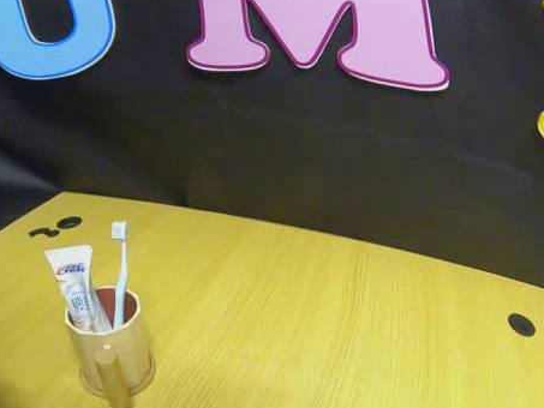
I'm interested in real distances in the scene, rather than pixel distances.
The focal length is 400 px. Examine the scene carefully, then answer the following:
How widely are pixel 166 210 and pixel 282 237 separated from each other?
248 millimetres

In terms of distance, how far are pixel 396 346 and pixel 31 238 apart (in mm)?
676

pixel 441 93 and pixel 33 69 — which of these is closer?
pixel 441 93

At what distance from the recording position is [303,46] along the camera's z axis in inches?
18.93

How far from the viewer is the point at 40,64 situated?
1.818ft

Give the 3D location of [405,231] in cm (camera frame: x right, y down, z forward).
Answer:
(22.8, 3.9, 63.0)

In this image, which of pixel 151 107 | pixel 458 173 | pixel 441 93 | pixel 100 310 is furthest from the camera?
pixel 151 107

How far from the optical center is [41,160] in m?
0.742

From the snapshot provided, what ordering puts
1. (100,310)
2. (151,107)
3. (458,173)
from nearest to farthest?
(100,310) < (458,173) < (151,107)

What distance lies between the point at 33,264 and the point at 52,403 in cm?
33.6

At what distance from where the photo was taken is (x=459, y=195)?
0.554 meters

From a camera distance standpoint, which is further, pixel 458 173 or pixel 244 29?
pixel 458 173

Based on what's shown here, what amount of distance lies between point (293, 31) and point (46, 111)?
48.9 cm

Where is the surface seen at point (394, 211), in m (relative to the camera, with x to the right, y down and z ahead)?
(0.201, 0.005, 0.613)

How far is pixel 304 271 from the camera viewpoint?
56.8 centimetres

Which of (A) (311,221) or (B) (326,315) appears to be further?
(A) (311,221)

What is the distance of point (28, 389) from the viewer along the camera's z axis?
32.9cm

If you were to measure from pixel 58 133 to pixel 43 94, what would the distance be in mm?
104

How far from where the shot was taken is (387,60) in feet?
1.534

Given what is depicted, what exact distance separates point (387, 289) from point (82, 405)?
1.440ft

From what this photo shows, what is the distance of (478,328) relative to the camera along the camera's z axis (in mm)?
463

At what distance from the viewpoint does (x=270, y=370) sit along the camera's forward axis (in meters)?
0.394

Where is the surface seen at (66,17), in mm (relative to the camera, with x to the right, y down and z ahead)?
(-282, -366, 494)
